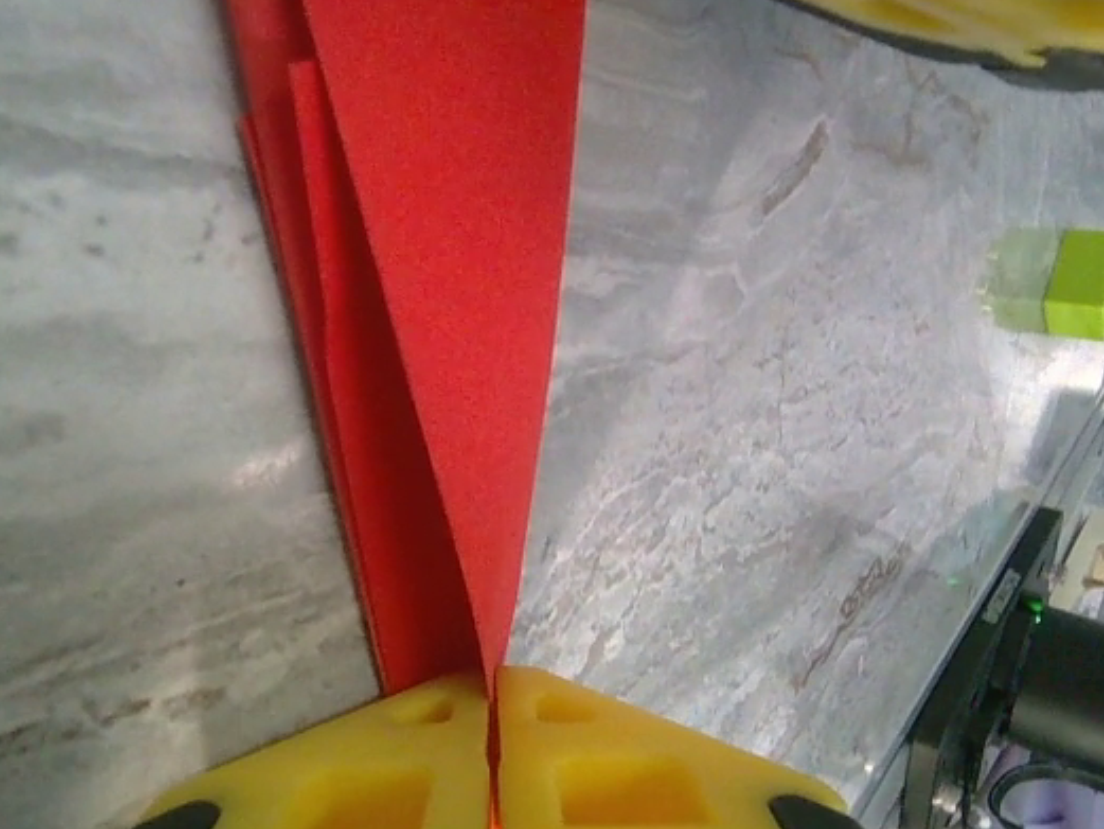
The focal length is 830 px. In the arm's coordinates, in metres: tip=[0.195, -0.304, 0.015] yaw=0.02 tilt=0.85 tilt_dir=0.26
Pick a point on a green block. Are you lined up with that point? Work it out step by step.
Green block: at (1092, 285)
Spot straight below the gripper: (462, 701)
Error right in the picture ≈ 0.316 m
Error up in the picture ≈ 0.019 m
Picture right, in the arm's axes = (cos(yaw), sin(yaw)) = (cos(0.02), sin(0.02)) = (1.000, 0.020)
Picture up, in the arm's axes = (-sin(yaw), cos(yaw)) = (-0.020, 1.000)
Move = error right · picture right + error up · picture up = 0.316 · (1.000, 0.020) + 0.019 · (-0.020, 1.000) = (0.316, 0.025) m
Target = tip + move = (0.195, -0.304) + (0.316, 0.025) = (0.511, -0.279) m
Distance to move = √(0.316² + 0.025²) = 0.317 m
Lined up (within 0.02 m)? 0.317 ≥ 0.02, so no
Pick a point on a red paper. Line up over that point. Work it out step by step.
Red paper: at (410, 56)
Spot straight below the gripper: (462, 701)
Error right in the picture ≈ -0.010 m
Error up in the picture ≈ 0.067 m
Picture right, in the arm's axes = (cos(yaw), sin(yaw)) = (cos(0.02), sin(0.02)) = (1.000, 0.020)
Picture up, in the arm's axes = (-sin(yaw), cos(yaw)) = (-0.020, 1.000)
Move = error right · picture right + error up · picture up = -0.010 · (1.000, 0.020) + 0.067 · (-0.020, 1.000) = (-0.011, 0.067) m
Target = tip + move = (0.195, -0.304) + (-0.011, 0.067) = (0.184, -0.237) m
Distance to move = √((-0.011)² + 0.067²) = 0.068 m
Lined up before the move (within 0.02 m)? 0.068 ≥ 0.02, so no
